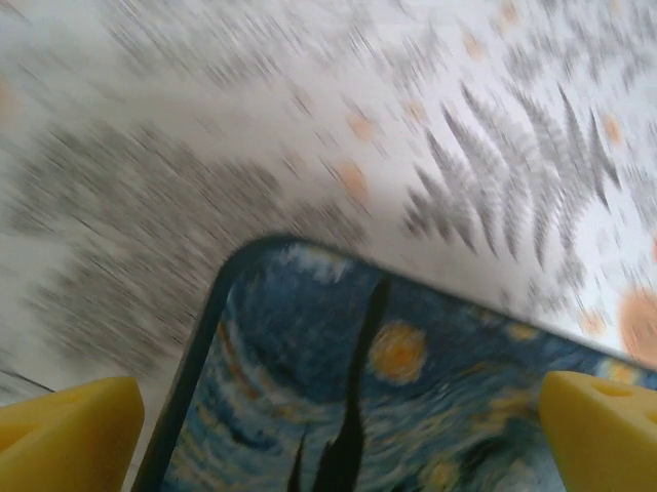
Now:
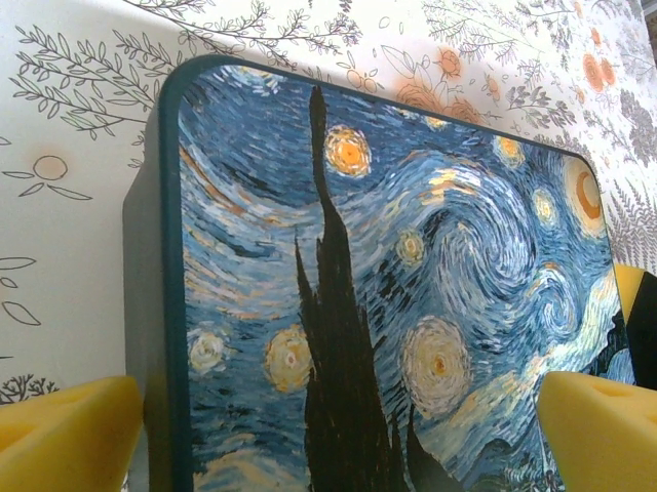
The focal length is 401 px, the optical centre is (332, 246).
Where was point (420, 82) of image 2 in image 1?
[640, 291]
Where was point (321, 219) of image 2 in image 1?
moved
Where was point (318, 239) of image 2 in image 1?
moved
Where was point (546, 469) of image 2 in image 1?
out of view
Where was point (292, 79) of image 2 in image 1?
moved
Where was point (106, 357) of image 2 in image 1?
out of view
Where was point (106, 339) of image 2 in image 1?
out of view
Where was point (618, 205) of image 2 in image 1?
out of view
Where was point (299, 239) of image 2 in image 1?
moved
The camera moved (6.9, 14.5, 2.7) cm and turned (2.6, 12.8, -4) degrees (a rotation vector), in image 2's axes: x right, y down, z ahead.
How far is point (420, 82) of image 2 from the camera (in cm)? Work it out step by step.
Match in image 1: (640, 291)
Lens distortion: small
Without the rotation = (640, 291) rotated by (-2.6, -12.8, 4) degrees = (514, 319)
Parallax in y = 319 - 82 = 237 px
Pixels from centre = 319 - 246 = 73 px
Depth = (focal length * move down - pixels from centre * move ahead) / parallax = (401 * 14.5 - 73 * 2.7) / 237 = (5814.5 - 197.1) / 237 = 5617.4 / 237 = 23.7 cm
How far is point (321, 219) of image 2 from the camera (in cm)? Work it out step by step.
Match in image 1: it moved, so can't triangulate
Depth by eye: about 8.5 cm
